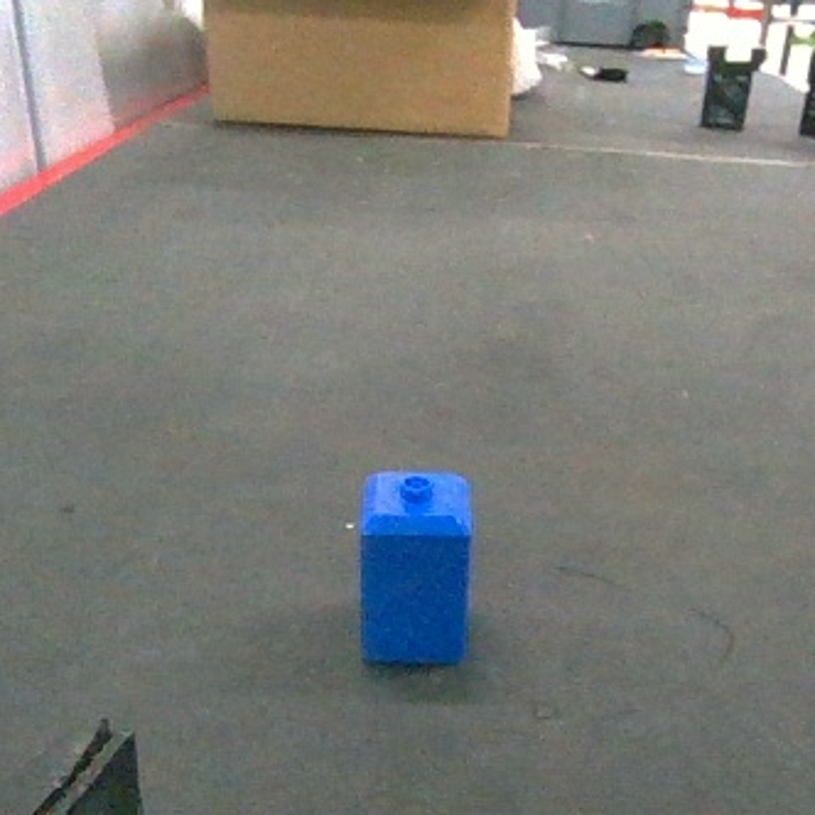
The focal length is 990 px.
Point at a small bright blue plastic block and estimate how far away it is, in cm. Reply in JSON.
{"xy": [416, 568], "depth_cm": 40.4}
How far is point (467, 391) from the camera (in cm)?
68.6
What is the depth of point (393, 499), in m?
0.41
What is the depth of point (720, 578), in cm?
49.7
